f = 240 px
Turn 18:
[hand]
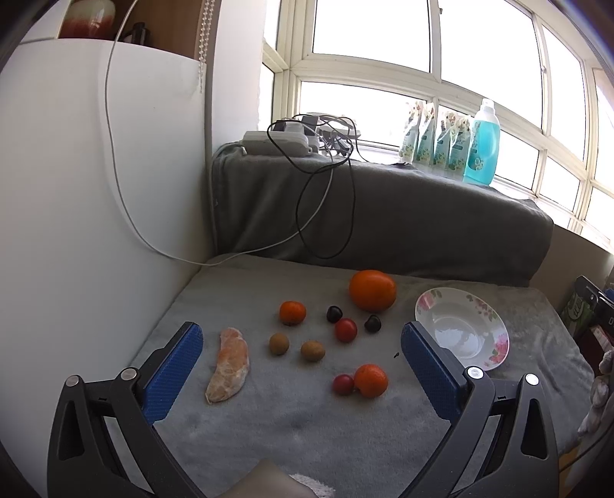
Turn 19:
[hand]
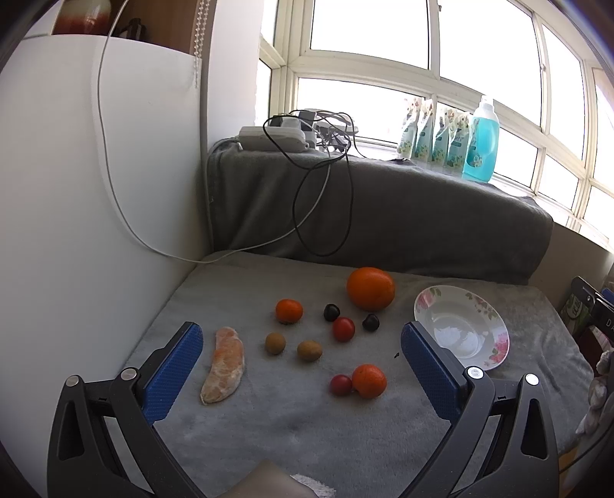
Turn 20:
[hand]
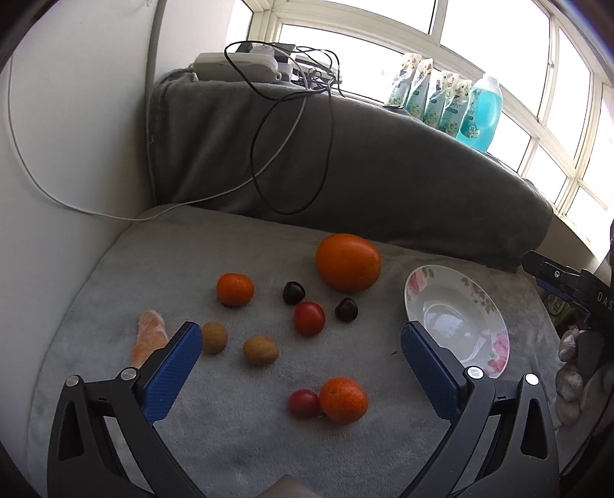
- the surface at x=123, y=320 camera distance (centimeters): 17.7
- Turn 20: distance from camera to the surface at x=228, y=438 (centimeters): 12.9
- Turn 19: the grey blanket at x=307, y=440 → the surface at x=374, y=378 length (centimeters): 9.4
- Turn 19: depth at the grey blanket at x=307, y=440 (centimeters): 17.6
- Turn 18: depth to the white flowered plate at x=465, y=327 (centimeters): 30.6
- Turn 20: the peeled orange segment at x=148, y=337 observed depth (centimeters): 16.0
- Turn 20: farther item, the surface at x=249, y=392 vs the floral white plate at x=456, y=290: floral white plate at x=456, y=290
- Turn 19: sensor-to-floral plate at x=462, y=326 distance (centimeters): 30.6
